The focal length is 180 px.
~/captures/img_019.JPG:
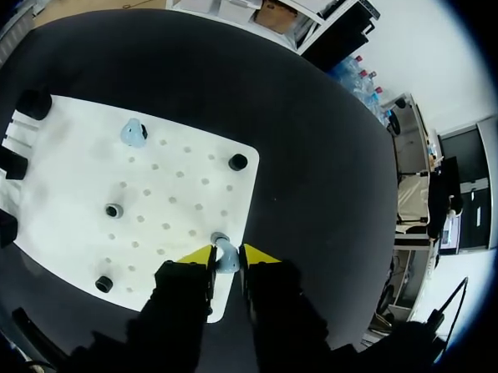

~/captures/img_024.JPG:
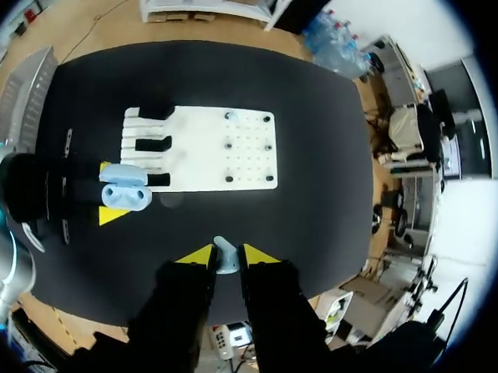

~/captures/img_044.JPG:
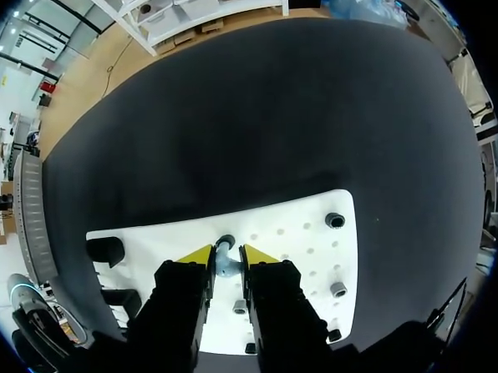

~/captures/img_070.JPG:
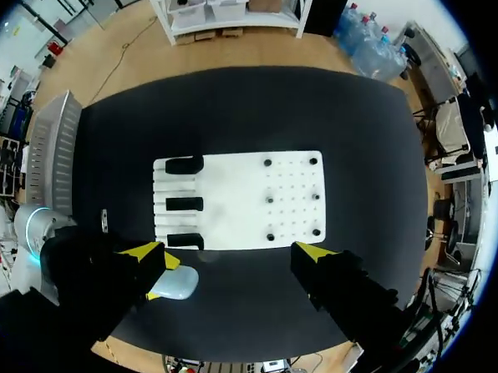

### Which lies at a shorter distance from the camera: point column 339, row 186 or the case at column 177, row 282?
case at column 177, row 282

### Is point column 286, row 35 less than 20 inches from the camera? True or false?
False.

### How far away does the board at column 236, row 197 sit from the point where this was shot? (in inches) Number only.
11.1

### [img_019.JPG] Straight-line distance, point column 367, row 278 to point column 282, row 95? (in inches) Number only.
12.5

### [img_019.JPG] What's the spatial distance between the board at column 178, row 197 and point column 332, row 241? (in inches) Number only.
6.8

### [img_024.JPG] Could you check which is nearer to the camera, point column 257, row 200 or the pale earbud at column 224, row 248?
pale earbud at column 224, row 248

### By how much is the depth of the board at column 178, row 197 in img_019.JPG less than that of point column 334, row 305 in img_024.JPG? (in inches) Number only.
41.4

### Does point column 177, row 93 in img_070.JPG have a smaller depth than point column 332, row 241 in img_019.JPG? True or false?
False.

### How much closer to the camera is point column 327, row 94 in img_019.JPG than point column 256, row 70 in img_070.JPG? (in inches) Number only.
3.3

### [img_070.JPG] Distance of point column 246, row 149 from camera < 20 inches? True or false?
True.

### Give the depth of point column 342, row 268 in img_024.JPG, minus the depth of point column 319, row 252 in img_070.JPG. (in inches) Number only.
14.1

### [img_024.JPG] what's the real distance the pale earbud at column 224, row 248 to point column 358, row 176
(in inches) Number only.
19.4

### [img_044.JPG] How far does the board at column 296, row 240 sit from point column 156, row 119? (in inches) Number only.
6.5

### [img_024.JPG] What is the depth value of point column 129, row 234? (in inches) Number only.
10.3

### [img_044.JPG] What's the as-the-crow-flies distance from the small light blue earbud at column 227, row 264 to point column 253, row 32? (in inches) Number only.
8.6

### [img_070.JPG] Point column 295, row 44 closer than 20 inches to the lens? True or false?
False.

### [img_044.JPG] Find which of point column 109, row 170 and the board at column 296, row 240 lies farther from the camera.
point column 109, row 170

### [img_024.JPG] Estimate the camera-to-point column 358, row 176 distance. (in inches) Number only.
17.9

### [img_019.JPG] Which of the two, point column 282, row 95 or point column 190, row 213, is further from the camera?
point column 282, row 95

